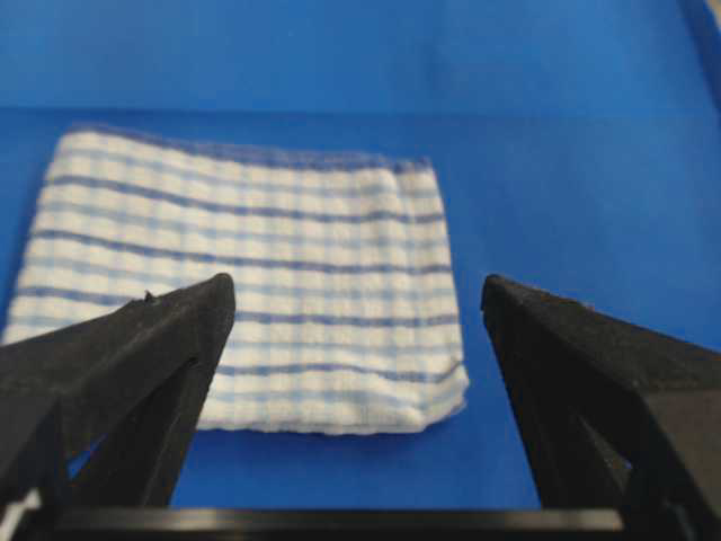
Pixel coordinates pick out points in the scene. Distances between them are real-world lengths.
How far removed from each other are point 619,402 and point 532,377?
0.145ft

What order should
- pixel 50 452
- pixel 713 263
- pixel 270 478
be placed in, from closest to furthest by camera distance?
pixel 50 452
pixel 270 478
pixel 713 263

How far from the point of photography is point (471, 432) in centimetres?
30.9

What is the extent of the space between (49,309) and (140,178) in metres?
0.074

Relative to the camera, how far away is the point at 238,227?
33.9cm

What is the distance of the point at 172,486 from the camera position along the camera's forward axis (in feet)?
0.433

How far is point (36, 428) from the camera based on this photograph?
0.291 feet

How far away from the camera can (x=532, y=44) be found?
434 mm

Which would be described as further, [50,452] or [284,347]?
[284,347]

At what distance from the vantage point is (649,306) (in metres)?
0.350

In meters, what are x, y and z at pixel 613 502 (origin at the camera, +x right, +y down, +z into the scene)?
(0.043, 0.038, 0.115)

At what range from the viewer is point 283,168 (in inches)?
14.13

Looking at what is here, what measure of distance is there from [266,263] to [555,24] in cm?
25.1

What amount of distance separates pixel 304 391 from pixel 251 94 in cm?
17.7

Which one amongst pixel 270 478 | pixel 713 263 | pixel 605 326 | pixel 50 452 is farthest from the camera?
pixel 713 263

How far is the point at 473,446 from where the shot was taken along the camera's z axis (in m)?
0.306

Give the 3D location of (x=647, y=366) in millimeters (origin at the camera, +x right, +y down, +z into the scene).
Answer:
(42, 14, 100)

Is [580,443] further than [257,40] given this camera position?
No

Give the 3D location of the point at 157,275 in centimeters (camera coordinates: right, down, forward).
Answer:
(-8.5, 0.4, 32.0)

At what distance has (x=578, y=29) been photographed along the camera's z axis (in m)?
0.445

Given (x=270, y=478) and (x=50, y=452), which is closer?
(x=50, y=452)

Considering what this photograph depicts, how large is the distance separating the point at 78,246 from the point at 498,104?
0.782 feet

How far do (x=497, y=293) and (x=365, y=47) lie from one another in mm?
299
